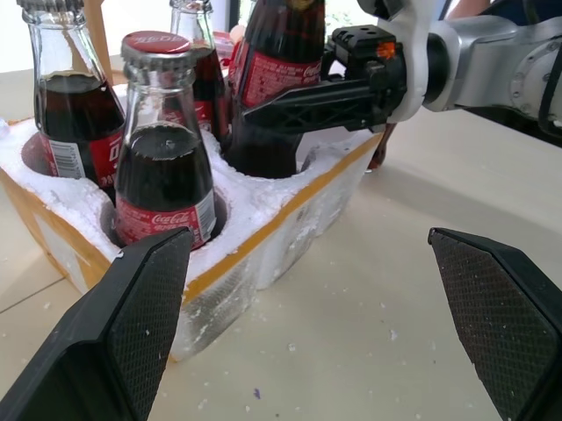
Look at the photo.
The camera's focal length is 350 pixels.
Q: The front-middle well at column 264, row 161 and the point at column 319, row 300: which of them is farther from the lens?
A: the point at column 319, row 300
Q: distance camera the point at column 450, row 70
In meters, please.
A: 0.234 meters
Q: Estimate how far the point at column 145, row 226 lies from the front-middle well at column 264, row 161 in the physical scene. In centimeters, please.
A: 9.4 centimeters
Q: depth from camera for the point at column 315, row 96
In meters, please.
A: 0.196 meters
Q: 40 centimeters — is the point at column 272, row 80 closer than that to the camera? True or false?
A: true
